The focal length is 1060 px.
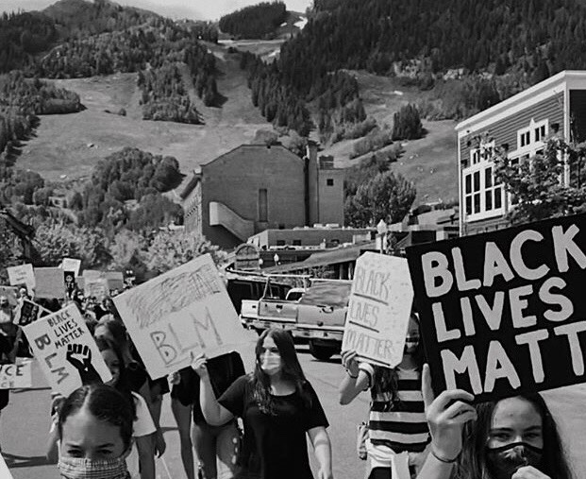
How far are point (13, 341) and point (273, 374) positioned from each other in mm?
8950

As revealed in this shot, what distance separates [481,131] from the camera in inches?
2522

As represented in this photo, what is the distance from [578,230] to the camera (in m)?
3.56

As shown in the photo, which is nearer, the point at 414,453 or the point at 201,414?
the point at 414,453

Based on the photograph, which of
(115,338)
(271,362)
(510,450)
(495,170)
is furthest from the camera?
(495,170)

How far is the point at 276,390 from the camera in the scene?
5941 millimetres

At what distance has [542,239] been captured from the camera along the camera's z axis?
11.6 feet

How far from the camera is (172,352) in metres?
7.43

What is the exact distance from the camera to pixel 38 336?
8026 mm

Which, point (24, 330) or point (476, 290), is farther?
point (24, 330)

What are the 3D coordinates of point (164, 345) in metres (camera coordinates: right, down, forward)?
(-0.90, 0.74, 7.44)

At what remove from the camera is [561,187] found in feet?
78.1

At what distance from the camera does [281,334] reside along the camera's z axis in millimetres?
6100

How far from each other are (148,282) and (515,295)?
14.4 feet

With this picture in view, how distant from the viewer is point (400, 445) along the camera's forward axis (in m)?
6.16

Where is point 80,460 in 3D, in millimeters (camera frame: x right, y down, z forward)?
(-675, 702, 3363)

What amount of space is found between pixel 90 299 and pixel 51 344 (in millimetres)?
18865

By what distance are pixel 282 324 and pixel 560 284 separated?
24797 millimetres

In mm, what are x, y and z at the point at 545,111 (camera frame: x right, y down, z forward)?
(13135, -6667, 54961)

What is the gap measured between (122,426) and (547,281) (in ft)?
4.92

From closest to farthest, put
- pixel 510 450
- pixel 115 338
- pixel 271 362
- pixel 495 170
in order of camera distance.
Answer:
pixel 510 450
pixel 271 362
pixel 115 338
pixel 495 170

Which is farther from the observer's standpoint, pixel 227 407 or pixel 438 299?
pixel 227 407

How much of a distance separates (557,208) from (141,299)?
1726cm
